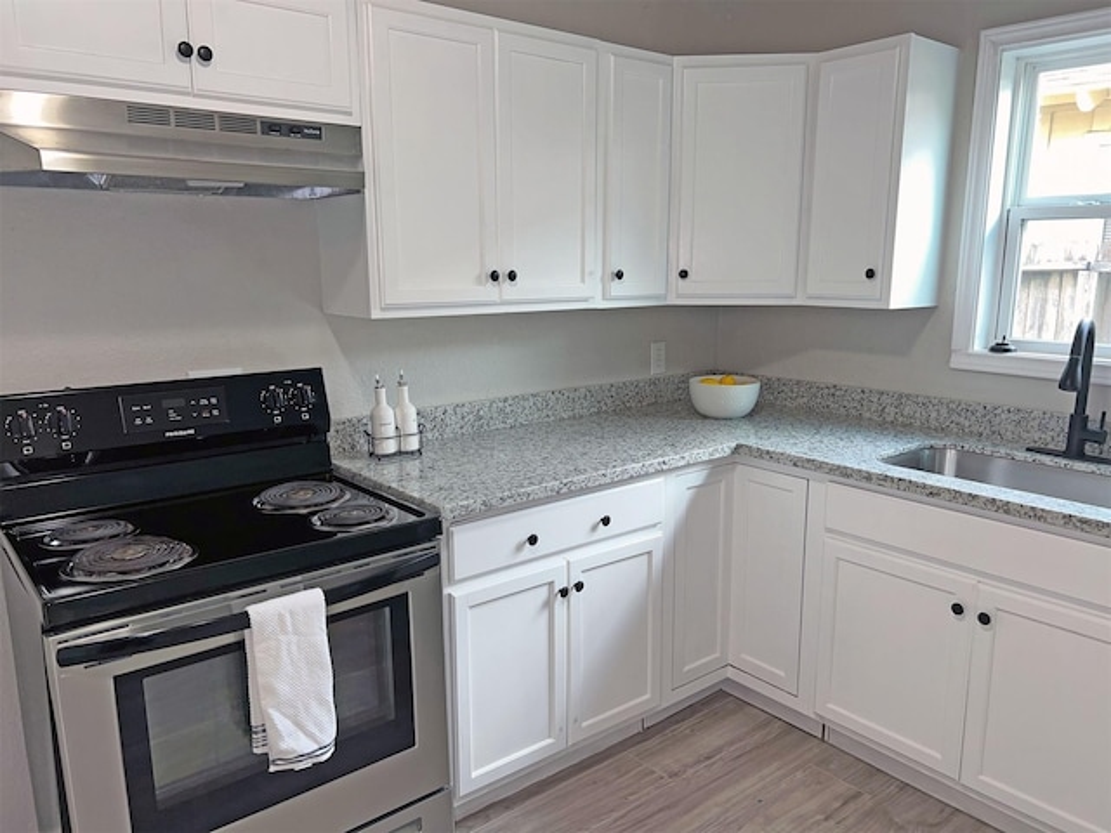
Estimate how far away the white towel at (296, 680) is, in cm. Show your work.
Edge pixels: (282, 596), (298, 770)
Physical size ≈ 34.8 cm
Size in the image = √((298 − 282)² + (770 − 596)²) = 175 px
Focal length ≈ 820 px
Depth = focal length × physical size / size in the image = 820 × 34.8 / 175 = 163.1 cm
